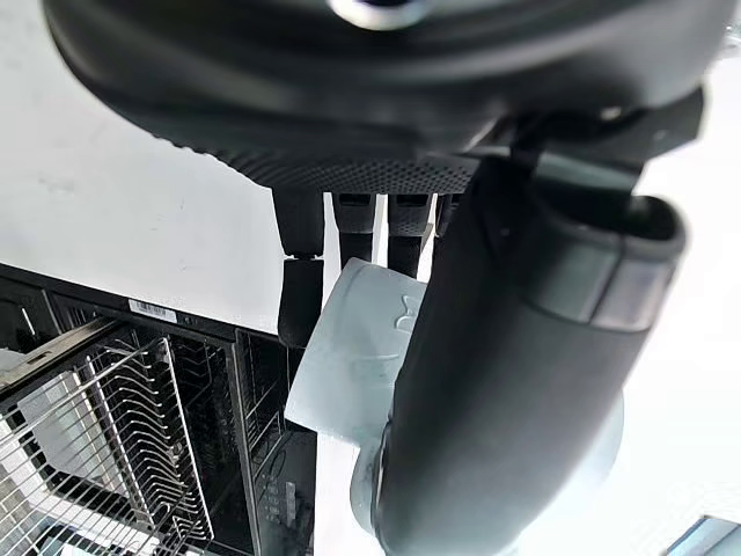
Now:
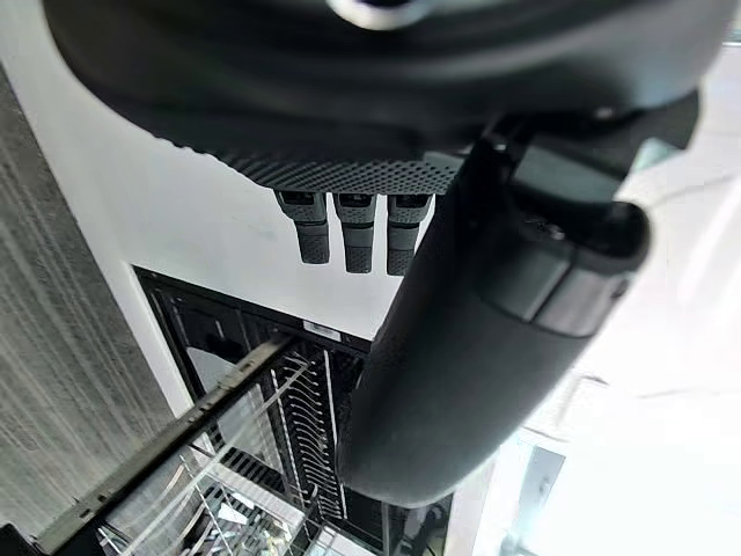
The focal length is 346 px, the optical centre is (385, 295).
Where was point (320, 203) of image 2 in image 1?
moved
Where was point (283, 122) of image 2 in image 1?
on the gripper
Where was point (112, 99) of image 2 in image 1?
on the gripper
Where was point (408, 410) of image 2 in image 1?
on the gripper
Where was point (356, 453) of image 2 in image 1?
on the gripper
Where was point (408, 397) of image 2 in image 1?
on the gripper
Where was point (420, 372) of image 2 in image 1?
on the gripper
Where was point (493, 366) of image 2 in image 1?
on the gripper
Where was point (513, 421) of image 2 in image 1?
on the gripper
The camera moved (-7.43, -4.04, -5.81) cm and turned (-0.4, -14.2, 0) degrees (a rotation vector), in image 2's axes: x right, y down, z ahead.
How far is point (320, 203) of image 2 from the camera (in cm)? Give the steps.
Same point in image 1: it moved, so can't triangulate
Depth by eye ~ 13.7 cm
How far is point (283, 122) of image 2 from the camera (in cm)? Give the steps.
Same point in image 1: it moves with the camera, so can't triangulate
Depth by eye ~ 4.8 cm
